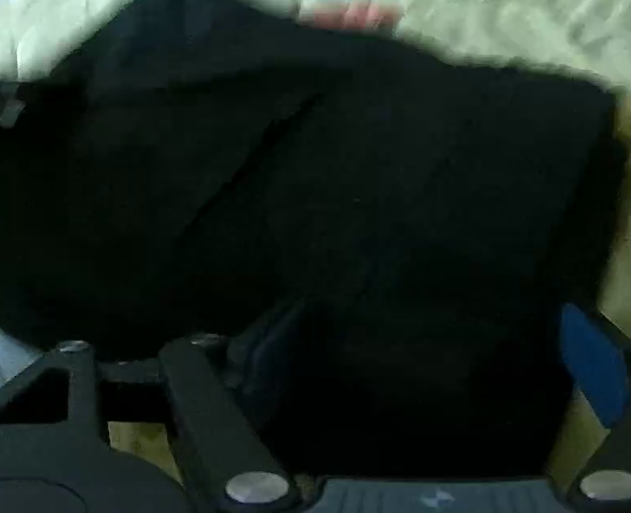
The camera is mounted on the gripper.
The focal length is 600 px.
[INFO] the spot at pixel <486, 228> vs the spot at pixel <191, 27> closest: The spot at pixel <486, 228>.
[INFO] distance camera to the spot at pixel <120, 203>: 19.7 centimetres.
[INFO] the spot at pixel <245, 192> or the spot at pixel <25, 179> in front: The spot at pixel <245, 192>.
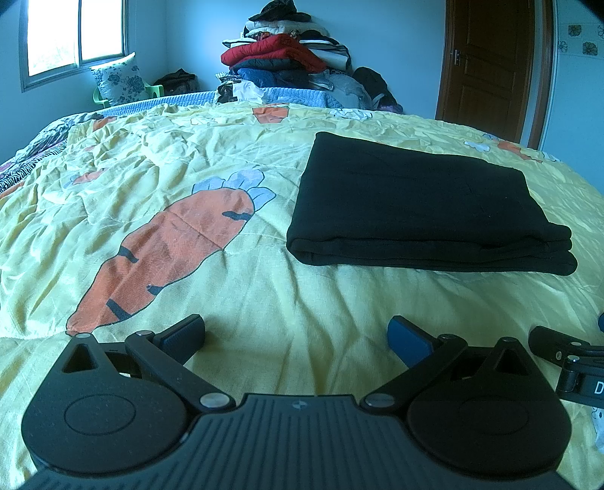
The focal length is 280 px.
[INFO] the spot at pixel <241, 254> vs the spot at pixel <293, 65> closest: The spot at pixel <241, 254>.
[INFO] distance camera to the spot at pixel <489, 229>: 18.0 centimetres.
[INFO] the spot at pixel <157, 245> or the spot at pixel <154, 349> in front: The spot at pixel <154, 349>.
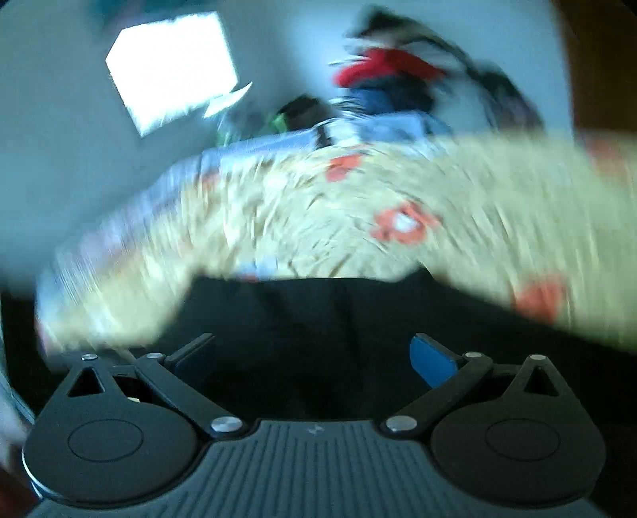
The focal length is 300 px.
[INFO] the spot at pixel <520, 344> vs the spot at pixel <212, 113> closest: The spot at pixel <520, 344>.
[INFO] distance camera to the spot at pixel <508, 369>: 7.5 centimetres.
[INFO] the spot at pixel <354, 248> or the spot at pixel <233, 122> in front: The spot at pixel <354, 248>.
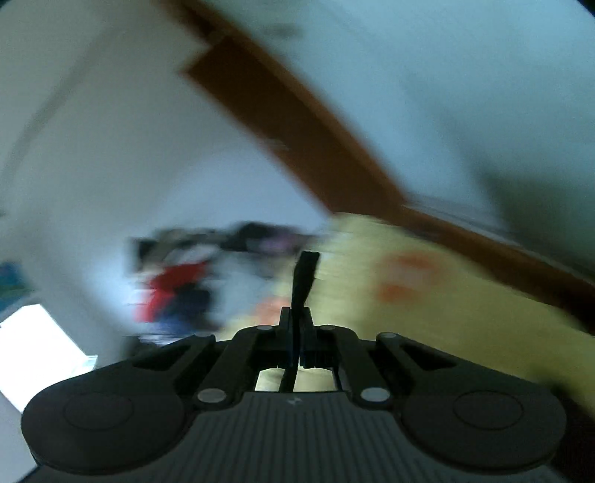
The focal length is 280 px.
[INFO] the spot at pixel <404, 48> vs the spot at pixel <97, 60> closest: The spot at pixel <404, 48>.
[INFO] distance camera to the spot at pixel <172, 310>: 183.4 centimetres.
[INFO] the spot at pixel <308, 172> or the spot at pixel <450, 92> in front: The spot at pixel <450, 92>.
